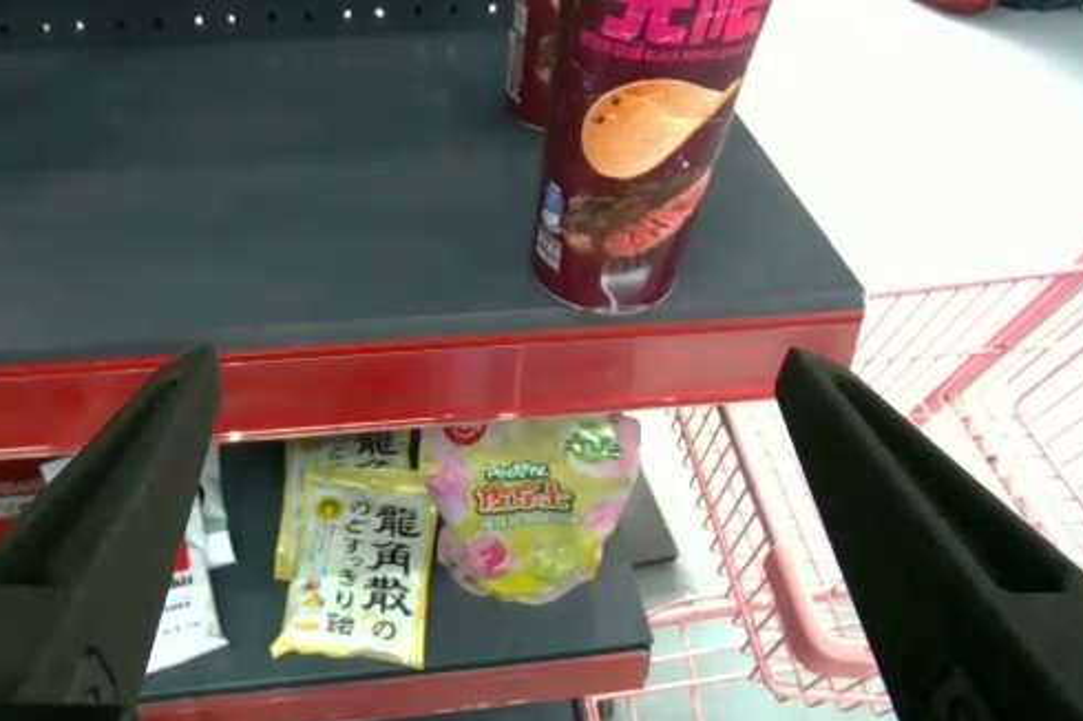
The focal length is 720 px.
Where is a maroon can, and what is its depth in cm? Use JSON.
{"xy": [655, 54], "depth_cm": 22.8}
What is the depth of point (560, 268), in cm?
29.7
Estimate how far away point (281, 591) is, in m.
0.66
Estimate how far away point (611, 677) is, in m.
0.65
